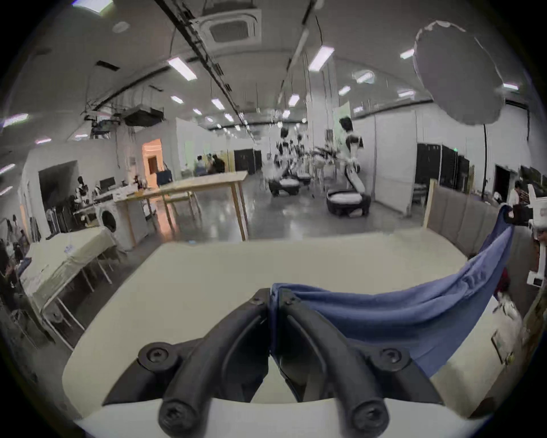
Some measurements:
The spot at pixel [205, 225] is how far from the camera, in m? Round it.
About 2.54 m.
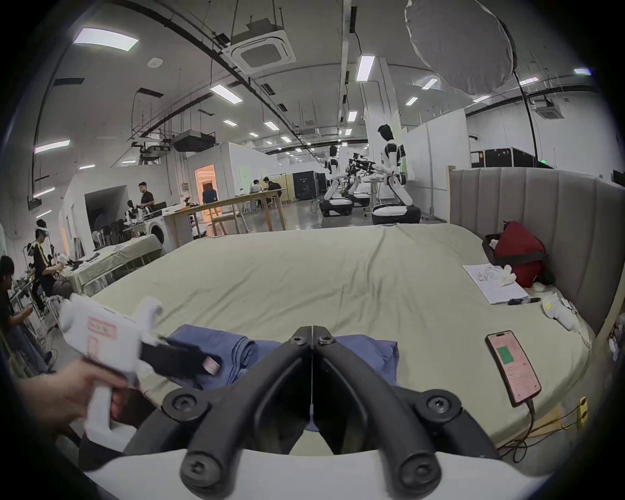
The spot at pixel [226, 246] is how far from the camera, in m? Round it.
About 1.05 m.
